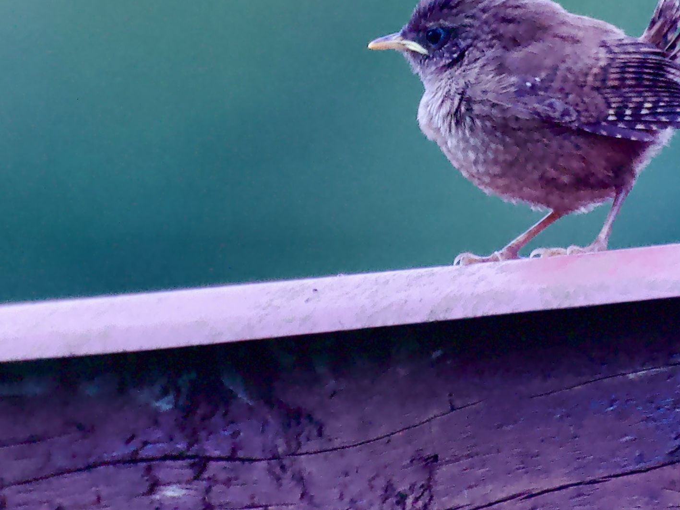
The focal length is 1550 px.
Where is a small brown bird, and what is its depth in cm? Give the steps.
Pixel: (545, 94)
Opposite edges: (375, 40), (666, 140)
Span in the image = sqrt((666 - 375)**2 + (140 - 40)**2) = 308 px
True span ~ 7.6 cm
Distance = focal length * true span / span in the image = 1550 * 7.6 / 308 = 38.2 cm
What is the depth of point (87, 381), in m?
0.247
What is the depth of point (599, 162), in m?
0.376
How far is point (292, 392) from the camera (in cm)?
24.8
